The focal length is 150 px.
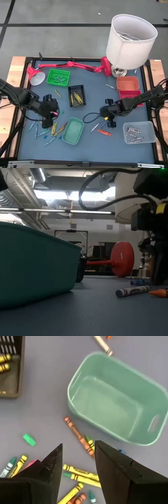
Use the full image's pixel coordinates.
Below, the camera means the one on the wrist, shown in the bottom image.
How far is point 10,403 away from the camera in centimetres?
25.1

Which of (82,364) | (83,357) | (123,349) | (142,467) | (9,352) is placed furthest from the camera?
(123,349)

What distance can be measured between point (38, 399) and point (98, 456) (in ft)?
0.67

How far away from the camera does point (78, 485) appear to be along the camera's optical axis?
254mm

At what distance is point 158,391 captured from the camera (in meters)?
0.27

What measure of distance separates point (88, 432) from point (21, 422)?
0.396 feet

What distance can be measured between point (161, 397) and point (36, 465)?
0.844 feet

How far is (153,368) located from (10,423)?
12.28 inches

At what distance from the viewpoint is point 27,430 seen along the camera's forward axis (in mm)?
251

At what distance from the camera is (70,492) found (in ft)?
0.81

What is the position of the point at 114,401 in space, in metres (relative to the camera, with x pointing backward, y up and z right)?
(-0.304, 0.036, 0.057)

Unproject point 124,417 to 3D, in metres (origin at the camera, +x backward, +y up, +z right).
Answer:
(-0.303, 0.004, 0.075)

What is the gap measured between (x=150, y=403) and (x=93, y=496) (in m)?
0.19

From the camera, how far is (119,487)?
0.228 ft

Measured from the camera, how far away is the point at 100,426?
24.7 centimetres

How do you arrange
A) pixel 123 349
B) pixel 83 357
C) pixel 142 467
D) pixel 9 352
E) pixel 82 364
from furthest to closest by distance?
1. pixel 123 349
2. pixel 83 357
3. pixel 9 352
4. pixel 82 364
5. pixel 142 467

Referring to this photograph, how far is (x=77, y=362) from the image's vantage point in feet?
0.99

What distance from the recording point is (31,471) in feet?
0.20

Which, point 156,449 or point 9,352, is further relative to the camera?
point 156,449

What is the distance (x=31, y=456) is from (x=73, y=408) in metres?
0.11

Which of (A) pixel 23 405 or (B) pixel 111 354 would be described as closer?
(A) pixel 23 405

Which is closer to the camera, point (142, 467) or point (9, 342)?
point (142, 467)

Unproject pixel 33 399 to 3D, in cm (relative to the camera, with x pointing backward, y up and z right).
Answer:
(-26.4, 3.7, -9.2)
